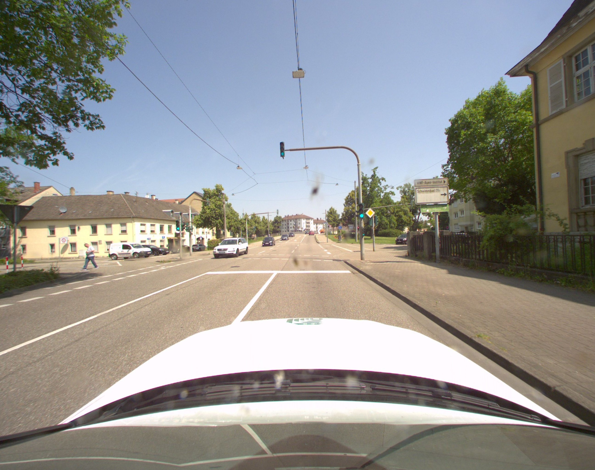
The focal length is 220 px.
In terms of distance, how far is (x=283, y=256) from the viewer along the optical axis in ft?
52.9

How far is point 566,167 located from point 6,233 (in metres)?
65.9

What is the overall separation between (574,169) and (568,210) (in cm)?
155

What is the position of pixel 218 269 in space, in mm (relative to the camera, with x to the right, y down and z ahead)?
(-3862, 1647, 10301)

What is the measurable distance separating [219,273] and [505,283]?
9354mm

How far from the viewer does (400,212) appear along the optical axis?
235 ft

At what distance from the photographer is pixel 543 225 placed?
963 cm

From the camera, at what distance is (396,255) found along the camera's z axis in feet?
48.3

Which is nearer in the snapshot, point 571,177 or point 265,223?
point 571,177

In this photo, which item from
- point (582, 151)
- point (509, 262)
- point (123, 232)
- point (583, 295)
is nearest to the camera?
point (583, 295)

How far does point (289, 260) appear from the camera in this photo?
13847 millimetres

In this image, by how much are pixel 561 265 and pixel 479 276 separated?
1.77 meters

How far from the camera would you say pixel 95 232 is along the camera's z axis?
38.0 m

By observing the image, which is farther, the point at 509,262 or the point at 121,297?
the point at 509,262

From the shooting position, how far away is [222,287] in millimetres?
6623

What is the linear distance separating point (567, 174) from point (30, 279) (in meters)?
20.5

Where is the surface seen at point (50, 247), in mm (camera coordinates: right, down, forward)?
(-41681, 2202, 36889)

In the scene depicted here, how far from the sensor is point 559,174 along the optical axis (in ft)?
29.4

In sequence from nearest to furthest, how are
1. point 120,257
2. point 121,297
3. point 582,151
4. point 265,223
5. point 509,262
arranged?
point 121,297 < point 509,262 < point 582,151 < point 120,257 < point 265,223

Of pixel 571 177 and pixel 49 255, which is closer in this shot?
pixel 571 177

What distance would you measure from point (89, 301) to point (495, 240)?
487 inches

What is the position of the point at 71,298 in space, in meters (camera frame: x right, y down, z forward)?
(-6.22, 1.73, 6.02)

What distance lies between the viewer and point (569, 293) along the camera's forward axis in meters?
4.81
